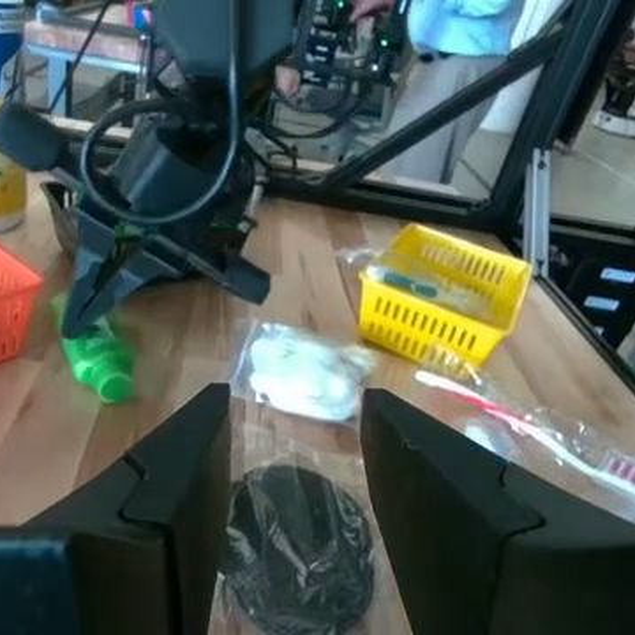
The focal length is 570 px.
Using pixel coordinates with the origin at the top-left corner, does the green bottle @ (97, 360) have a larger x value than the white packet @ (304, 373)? no
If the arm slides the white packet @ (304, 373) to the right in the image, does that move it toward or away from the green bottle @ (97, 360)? away from
